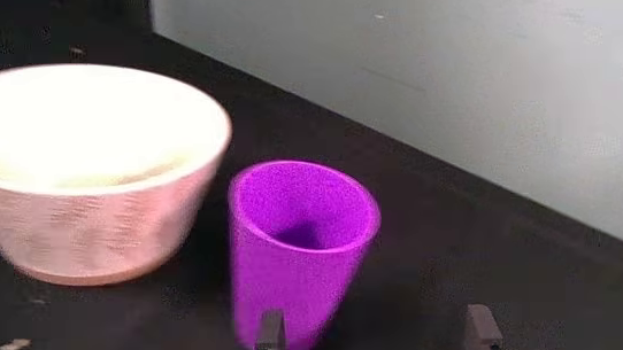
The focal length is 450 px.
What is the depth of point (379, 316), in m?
0.278
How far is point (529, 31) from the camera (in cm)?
64.3
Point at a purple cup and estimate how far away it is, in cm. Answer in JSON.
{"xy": [305, 223], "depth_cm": 24.1}
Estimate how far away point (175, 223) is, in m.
0.232
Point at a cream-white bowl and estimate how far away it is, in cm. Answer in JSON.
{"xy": [100, 155], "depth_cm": 29.2}
